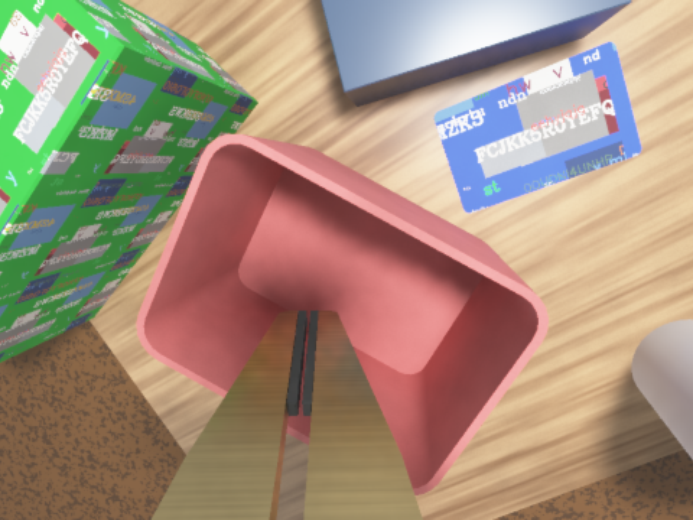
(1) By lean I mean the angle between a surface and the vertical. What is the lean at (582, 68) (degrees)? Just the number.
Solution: 90
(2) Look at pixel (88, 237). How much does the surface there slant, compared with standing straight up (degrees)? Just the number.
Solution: 0
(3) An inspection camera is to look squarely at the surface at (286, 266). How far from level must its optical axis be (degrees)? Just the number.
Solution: 90
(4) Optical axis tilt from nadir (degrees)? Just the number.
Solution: 16
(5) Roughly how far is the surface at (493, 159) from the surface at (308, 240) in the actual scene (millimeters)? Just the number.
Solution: 105
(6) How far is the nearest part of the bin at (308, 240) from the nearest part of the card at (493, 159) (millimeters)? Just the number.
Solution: 9
